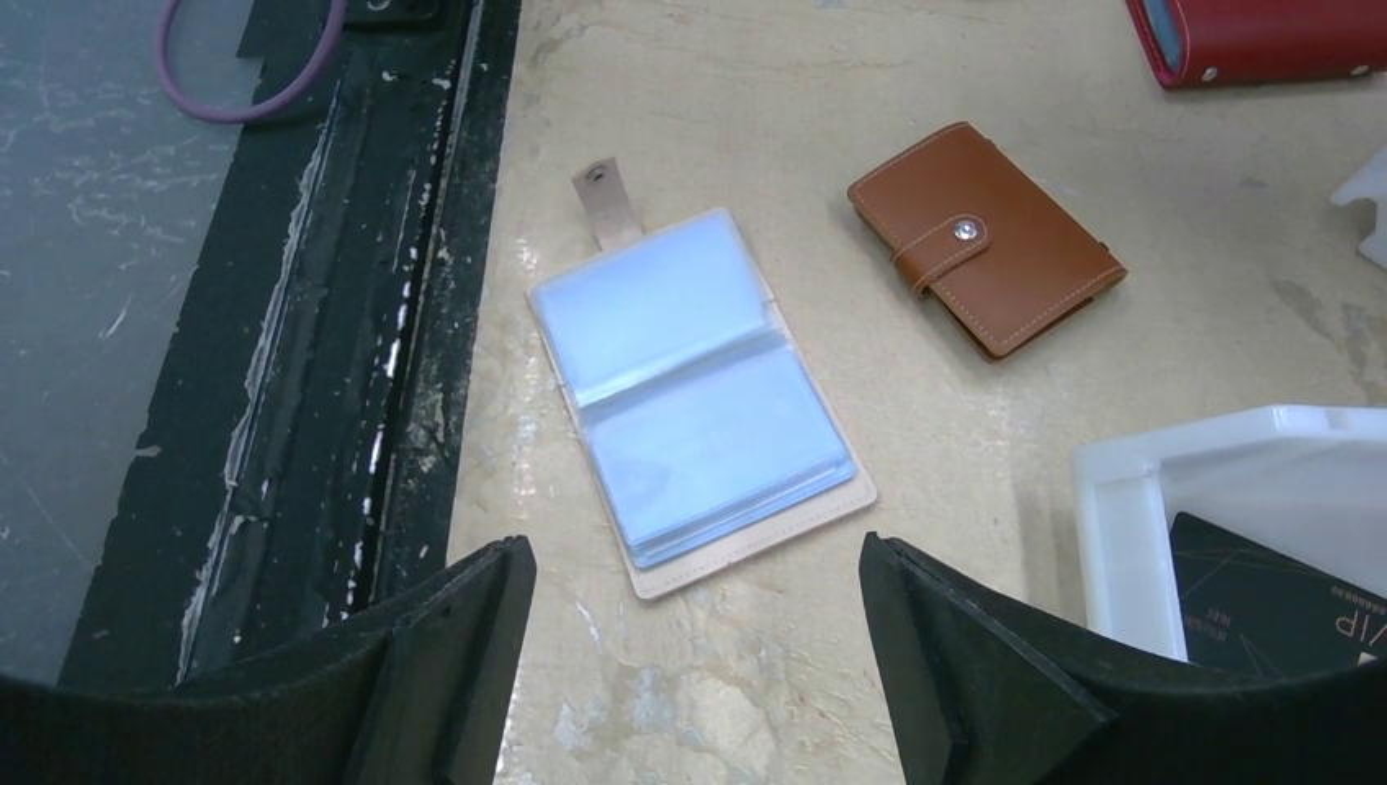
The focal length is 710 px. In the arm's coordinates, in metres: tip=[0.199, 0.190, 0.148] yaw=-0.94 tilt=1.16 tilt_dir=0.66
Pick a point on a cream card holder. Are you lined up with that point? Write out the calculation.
Cream card holder: at (725, 462)
Spot straight below the gripper: (723, 590)
Gap right in the picture ≈ 0.002 m
Gap up in the picture ≈ 0.050 m
Picture right, in the arm's axes = (cos(yaw), sin(yaw)) = (cos(-0.94), sin(-0.94)) = (0.590, -0.808)
Picture up, in the arm's axes = (-sin(yaw), cos(yaw)) = (0.808, 0.590)
Move = gap right × picture right + gap up × picture up = 0.002 × (0.590, -0.808) + 0.050 × (0.808, 0.590) = (0.042, 0.028) m
Goal = tip + move = (0.199, 0.190) + (0.042, 0.028) = (0.241, 0.218) m
Distance to move = √(0.042² + 0.028²) = 0.050 m
Lined up (within 0.02 m)? 0.050 ≥ 0.02, so no
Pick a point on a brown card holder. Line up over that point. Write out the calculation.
Brown card holder: at (990, 244)
Spot straight below the gripper: (723, 590)
Gap right in the picture ≈ 0.117 m
Gap up in the picture ≈ 0.142 m
Picture right, in the arm's axes = (cos(yaw), sin(yaw)) = (cos(-0.94), sin(-0.94)) = (0.590, -0.808)
Picture up, in the arm's axes = (-sin(yaw), cos(yaw)) = (0.808, 0.590)
Move = gap right × picture right + gap up × picture up = 0.117 × (0.590, -0.808) + 0.142 × (0.808, 0.590) = (0.184, -0.011) m
Goal = tip + move = (0.199, 0.190) + (0.184, -0.011) = (0.383, 0.179) m
Distance to move = √(0.184² + (-0.011)²) = 0.184 m
Already lined up (within 0.02 m)? 0.184 ≥ 0.02, so no
